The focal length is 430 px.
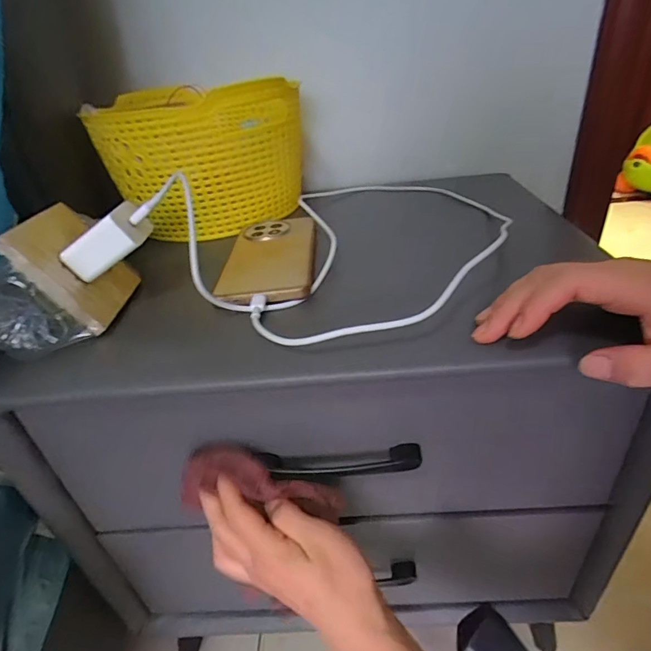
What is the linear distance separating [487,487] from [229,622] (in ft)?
1.086

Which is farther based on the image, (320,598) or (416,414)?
(416,414)

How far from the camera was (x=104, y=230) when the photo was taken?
31.1 cm

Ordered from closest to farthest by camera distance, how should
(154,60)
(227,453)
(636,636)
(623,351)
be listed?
(623,351)
(227,453)
(636,636)
(154,60)

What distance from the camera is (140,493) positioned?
36.7cm

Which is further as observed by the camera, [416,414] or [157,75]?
[157,75]

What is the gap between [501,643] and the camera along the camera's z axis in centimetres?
24.9

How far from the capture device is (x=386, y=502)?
363 mm

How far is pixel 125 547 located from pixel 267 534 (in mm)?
194

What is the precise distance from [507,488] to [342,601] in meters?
0.166

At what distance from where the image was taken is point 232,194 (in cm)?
44.8

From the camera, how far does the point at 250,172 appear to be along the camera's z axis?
44.3 cm

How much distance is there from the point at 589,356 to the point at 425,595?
1.095ft

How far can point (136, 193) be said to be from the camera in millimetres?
457

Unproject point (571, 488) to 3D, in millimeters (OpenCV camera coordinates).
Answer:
(200, 132, 345)

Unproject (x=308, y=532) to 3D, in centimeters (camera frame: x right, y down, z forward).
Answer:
(-1.1, 13.6, 28.3)

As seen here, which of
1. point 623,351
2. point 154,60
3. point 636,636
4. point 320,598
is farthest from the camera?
point 154,60

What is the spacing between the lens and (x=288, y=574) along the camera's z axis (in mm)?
274

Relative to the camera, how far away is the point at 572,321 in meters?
0.267

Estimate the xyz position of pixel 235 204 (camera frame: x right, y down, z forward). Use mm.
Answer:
(-92, -124, 455)

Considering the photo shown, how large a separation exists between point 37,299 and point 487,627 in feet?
1.136

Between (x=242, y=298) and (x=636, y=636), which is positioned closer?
(x=242, y=298)

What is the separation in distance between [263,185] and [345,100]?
0.271 meters
